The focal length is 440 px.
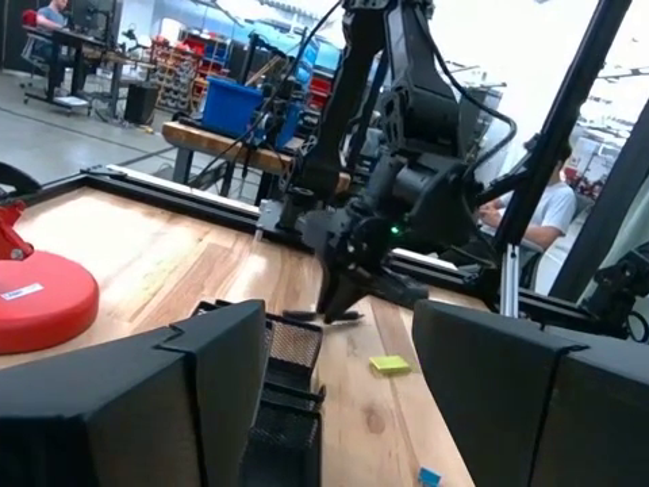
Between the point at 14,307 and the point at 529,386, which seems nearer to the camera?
the point at 529,386

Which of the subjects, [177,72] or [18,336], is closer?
[18,336]

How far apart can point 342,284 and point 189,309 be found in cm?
17.1

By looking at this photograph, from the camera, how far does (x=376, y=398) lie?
431 millimetres

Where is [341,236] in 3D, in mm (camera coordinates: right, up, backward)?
(17, 8, -466)

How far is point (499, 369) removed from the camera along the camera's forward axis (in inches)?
3.05

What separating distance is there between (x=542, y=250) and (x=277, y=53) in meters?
2.003

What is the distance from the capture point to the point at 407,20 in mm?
529

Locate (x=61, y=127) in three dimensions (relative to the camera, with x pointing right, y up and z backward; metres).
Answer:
(-2.634, 1.158, -4.257)

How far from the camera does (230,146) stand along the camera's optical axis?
171.9cm

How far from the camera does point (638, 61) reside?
3.575 m

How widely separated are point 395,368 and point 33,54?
19.856 ft

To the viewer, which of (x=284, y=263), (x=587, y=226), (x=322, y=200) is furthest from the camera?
(x=587, y=226)

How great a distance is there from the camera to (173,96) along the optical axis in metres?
5.030

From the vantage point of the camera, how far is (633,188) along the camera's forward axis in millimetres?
2559

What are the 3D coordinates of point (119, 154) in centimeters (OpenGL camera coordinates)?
(-188.7, 81.5, -394.7)

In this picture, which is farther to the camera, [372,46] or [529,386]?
[372,46]

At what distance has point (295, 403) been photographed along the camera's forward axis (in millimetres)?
330

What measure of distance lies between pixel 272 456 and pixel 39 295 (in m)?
0.243

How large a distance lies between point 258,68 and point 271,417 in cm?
302.8

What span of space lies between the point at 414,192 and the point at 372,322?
22.9 cm

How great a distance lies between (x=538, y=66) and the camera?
3.844 metres

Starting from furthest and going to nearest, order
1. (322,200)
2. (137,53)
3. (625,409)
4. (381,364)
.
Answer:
(137,53), (322,200), (381,364), (625,409)
